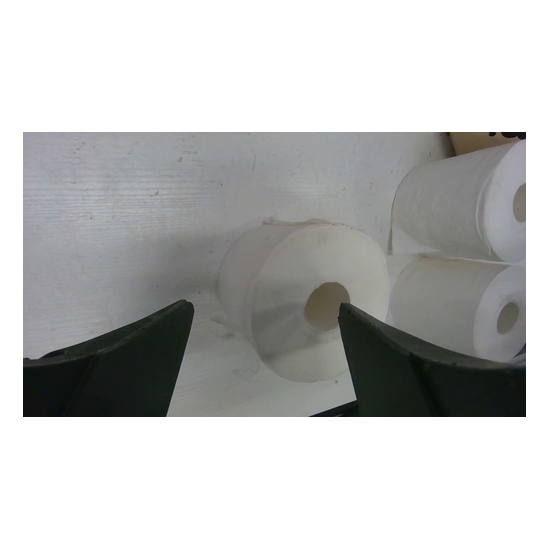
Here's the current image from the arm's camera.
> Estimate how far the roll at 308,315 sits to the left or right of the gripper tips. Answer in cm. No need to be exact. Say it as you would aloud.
right by three centimetres
